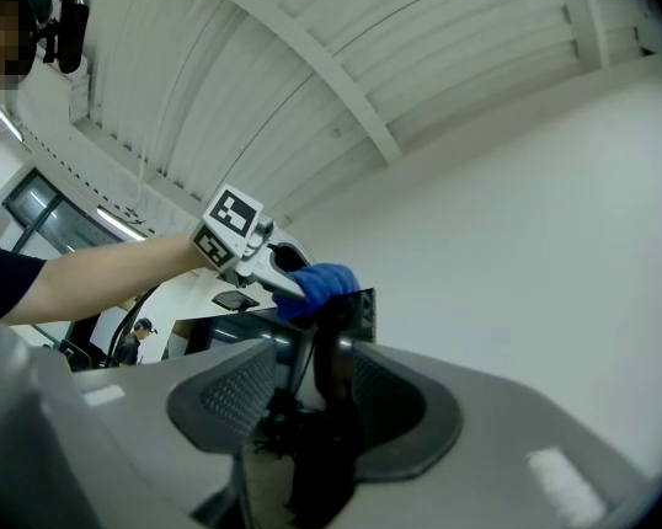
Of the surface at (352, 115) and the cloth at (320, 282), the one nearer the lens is the cloth at (320, 282).
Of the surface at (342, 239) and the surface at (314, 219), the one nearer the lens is the surface at (342, 239).
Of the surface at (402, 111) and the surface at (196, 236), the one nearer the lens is the surface at (196, 236).
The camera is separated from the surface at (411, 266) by 27 inches.
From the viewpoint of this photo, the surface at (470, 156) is 27 inches away.
